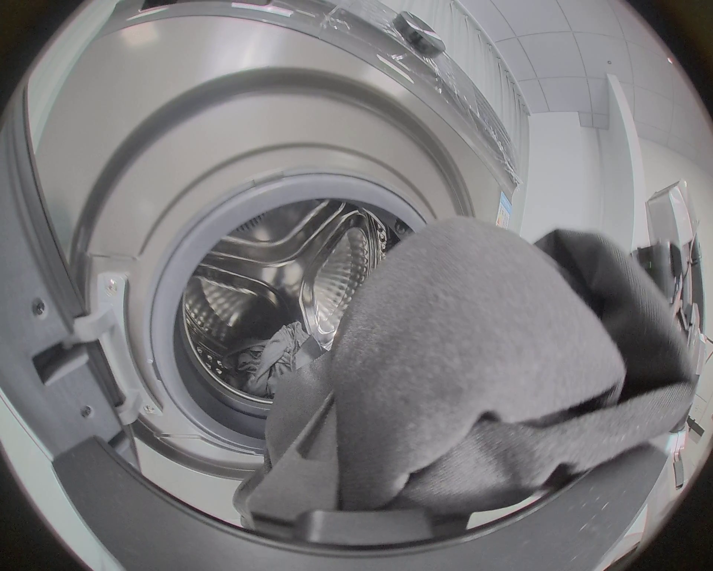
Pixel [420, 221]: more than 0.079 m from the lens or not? Yes.
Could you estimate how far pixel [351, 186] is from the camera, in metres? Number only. 0.133
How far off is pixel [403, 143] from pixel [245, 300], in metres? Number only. 0.418
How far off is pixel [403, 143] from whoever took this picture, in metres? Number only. 0.145
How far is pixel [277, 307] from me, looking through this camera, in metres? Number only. 0.427
